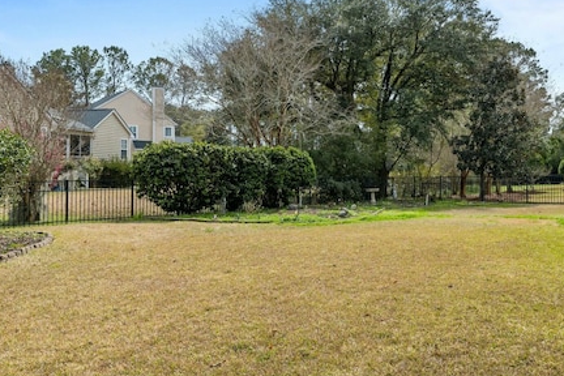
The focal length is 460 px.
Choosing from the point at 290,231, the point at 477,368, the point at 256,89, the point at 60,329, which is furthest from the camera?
the point at 256,89

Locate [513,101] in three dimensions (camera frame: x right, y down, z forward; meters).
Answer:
(9.56, -3.58, 18.11)

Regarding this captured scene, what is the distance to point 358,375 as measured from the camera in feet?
8.92

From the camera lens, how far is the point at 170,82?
18.6 m

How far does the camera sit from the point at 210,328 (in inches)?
143

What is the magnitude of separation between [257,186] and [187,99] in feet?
19.3

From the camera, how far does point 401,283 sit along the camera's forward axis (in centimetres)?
471

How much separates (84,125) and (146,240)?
1982 centimetres

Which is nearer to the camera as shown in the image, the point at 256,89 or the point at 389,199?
the point at 256,89

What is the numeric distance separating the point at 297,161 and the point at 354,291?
34.0 ft

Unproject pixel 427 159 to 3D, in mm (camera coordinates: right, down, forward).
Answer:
(6987, -1350, 21422)

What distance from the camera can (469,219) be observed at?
10.6 m

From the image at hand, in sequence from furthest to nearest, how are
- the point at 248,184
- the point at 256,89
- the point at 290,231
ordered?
the point at 256,89, the point at 248,184, the point at 290,231

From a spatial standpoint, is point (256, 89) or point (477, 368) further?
point (256, 89)

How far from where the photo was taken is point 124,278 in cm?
538

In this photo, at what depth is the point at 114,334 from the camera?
3.58 metres

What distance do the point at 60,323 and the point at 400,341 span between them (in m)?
2.72

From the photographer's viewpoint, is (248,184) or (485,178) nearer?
(248,184)

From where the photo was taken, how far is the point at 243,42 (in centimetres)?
1602

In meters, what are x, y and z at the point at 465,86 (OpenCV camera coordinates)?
(7.78, -4.29, 18.78)

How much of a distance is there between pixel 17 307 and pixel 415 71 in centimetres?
1769

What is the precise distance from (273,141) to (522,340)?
1453cm

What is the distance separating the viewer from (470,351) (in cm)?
294
